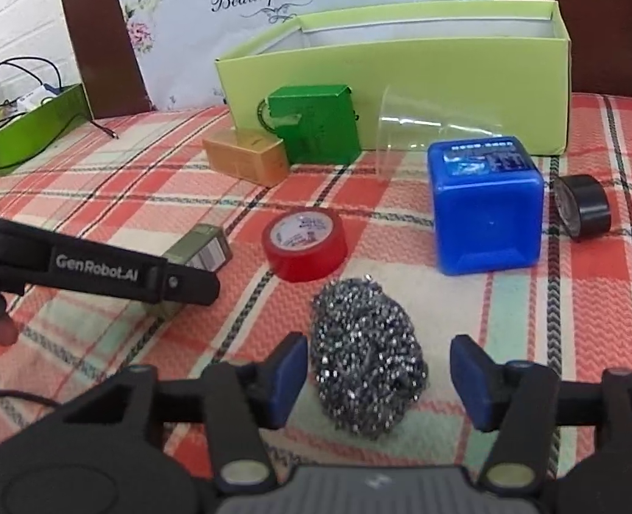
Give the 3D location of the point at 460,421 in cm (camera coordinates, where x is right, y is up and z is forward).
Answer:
(5.4, -6.5, 16.2)

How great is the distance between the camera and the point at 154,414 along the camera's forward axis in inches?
3.17

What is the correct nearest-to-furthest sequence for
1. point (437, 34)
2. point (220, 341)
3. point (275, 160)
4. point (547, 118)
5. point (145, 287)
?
point (145, 287) → point (220, 341) → point (547, 118) → point (275, 160) → point (437, 34)

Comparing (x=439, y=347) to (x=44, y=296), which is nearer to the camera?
(x=439, y=347)

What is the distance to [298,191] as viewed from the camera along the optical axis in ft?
1.068

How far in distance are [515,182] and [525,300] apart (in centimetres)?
5.8

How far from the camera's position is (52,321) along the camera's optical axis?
0.887 ft

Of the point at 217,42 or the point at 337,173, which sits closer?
the point at 337,173

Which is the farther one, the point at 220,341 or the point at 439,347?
the point at 220,341

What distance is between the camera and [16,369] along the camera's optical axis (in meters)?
0.237

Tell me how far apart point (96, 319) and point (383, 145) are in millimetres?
214

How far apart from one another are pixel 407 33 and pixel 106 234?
342mm

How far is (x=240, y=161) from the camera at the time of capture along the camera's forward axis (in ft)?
1.141

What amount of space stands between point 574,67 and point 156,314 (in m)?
0.427

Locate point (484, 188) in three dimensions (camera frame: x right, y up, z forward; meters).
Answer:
(0.076, 0.031, 0.195)

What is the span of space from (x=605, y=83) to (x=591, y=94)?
1.07 inches

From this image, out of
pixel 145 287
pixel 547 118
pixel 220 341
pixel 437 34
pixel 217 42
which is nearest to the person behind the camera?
pixel 145 287

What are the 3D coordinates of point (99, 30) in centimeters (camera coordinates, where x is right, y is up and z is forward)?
(-34.8, 33.9, 58.0)

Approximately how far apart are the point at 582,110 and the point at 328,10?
28.2 centimetres

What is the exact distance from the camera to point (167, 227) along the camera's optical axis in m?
0.330

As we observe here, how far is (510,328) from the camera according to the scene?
0.627 ft

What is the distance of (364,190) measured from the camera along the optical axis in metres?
0.307

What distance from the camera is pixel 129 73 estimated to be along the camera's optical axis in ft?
1.982
